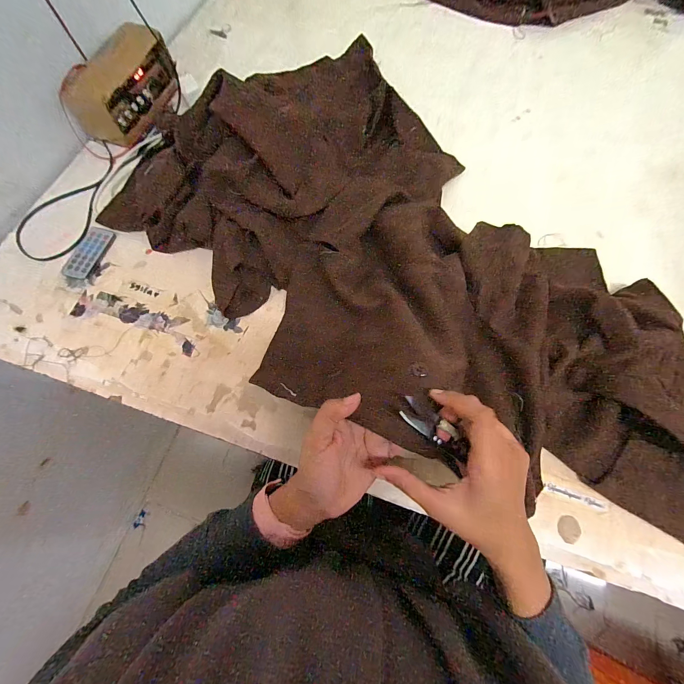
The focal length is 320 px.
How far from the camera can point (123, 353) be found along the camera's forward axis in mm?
414

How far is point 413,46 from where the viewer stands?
597 mm

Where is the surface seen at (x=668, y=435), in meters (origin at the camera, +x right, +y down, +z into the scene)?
(0.353, 0.101, 0.342)

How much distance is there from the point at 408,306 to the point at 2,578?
1.019 meters

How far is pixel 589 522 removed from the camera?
0.345m

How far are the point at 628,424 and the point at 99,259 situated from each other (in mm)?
717

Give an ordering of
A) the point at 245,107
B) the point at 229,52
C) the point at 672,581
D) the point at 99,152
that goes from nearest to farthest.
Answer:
the point at 672,581, the point at 245,107, the point at 99,152, the point at 229,52

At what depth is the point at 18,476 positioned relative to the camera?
0.640m

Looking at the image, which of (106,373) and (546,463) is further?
(106,373)

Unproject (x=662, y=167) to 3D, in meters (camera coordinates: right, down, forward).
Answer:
(0.519, -0.283, 0.512)

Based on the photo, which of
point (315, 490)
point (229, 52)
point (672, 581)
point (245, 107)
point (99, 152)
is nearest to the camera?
point (315, 490)

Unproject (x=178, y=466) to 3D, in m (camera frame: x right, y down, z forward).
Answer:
(-0.569, 0.434, 1.098)

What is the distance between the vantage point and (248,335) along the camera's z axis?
425mm

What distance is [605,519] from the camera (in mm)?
345

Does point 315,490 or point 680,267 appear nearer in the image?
point 315,490

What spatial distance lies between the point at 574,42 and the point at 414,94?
34.9 cm

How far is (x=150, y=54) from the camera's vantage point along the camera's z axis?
0.524 m

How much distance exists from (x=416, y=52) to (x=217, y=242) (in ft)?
1.752

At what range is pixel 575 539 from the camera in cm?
34.1

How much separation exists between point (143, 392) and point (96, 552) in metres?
0.844

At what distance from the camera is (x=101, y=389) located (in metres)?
0.401

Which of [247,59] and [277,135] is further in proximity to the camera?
[247,59]

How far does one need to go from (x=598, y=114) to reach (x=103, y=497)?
142.8cm
